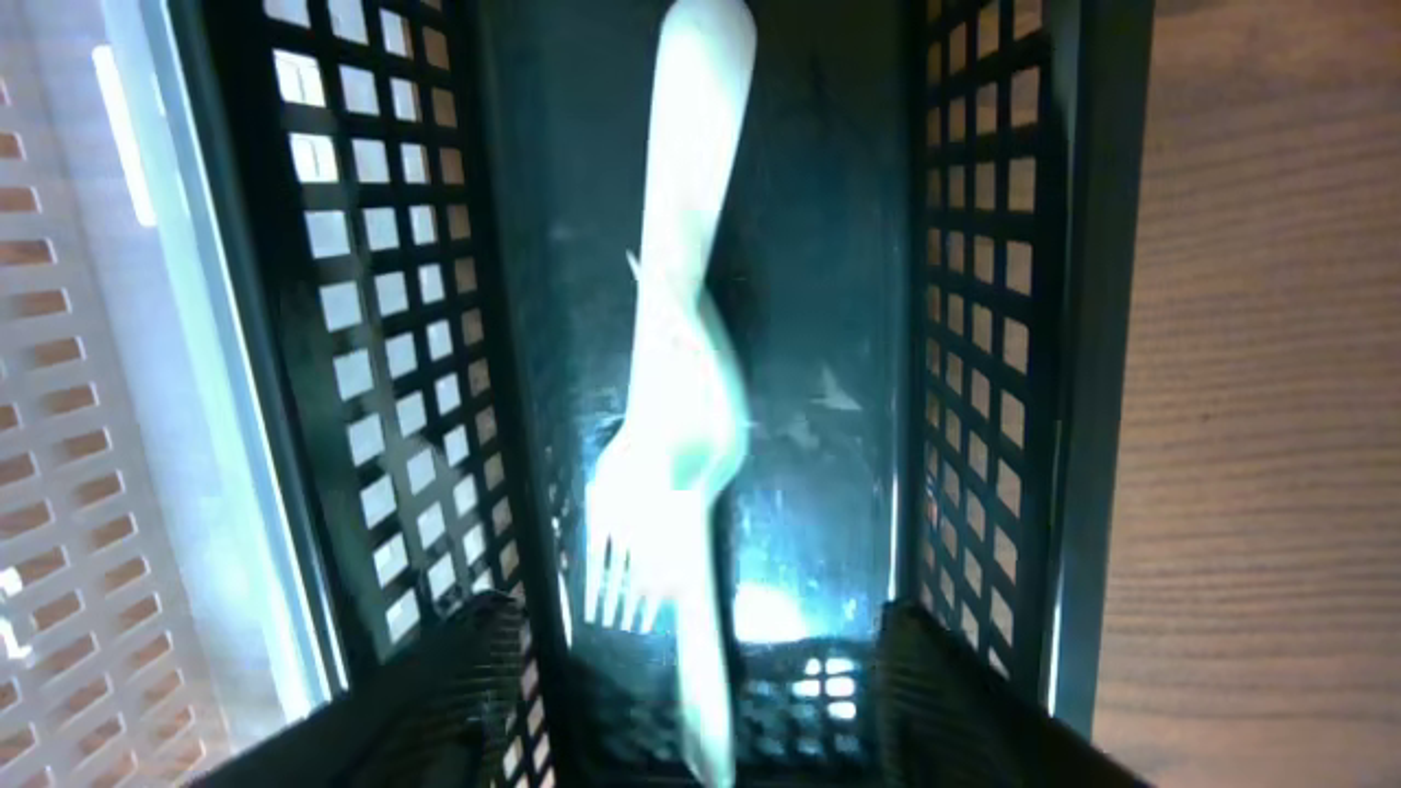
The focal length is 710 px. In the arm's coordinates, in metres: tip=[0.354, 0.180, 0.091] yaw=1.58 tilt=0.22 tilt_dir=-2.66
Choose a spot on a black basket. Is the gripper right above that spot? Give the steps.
Black basket: pixel (927, 241)
Where the gripper would land: (731, 444)
Error right in the image: about 0.043 m
Error up in the image: about 0.052 m
Image right, in the arm's axes = (cos(yaw), sin(yaw)) = (cos(1.58), sin(1.58)) = (-0.009, 1.000)
Image up, in the arm's axes = (-sin(yaw), cos(yaw)) = (-1.000, -0.009)
Move = error right * image right + error up * image up = 0.043 * (-0.009, 1.000) + 0.052 * (-1.000, -0.009) = (-0.052, 0.043) m
New position = tip + move = (0.354, 0.180) + (-0.052, 0.043) = (0.302, 0.223) m
Length of the move = sqrt((-0.052)^2 + 0.043^2) = 0.067 m
Lined up (within 0.02 m)? 0.067 >= 0.02, so no
